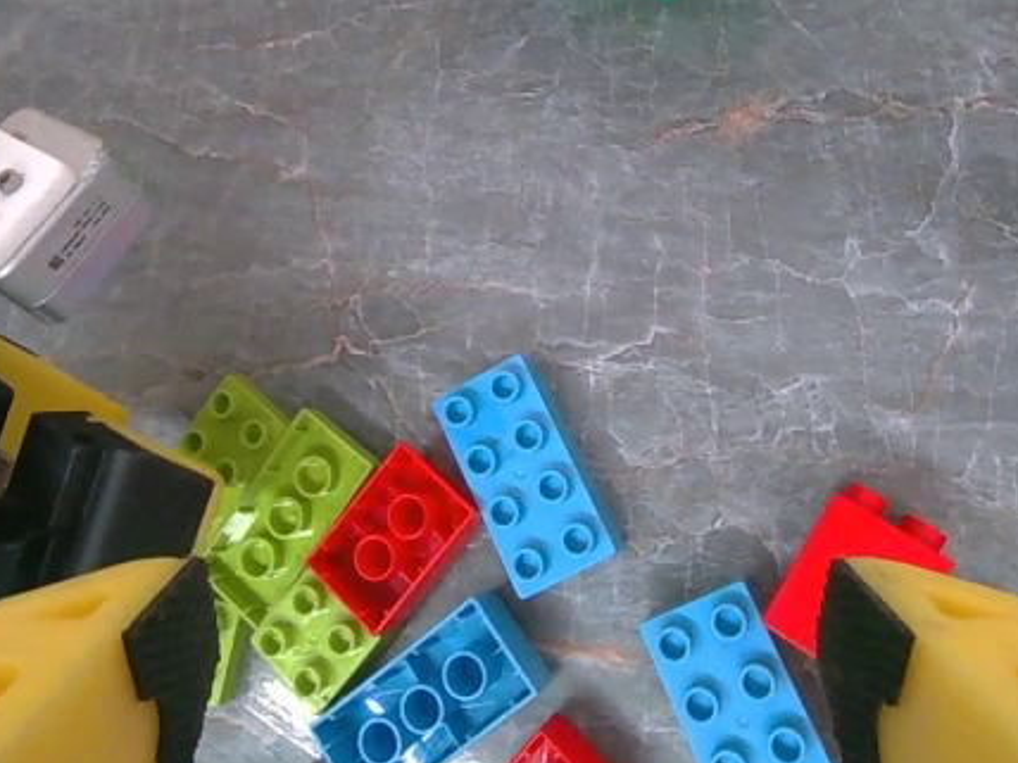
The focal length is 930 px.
Is the blue lego seen at (545, 519) wider than a width of 2 centimeters?
Answer:
Yes
Looking from the blue lego seen at (545, 519) in the image, is the light blue brick seen at (472, 669) up or down?
Answer:
down
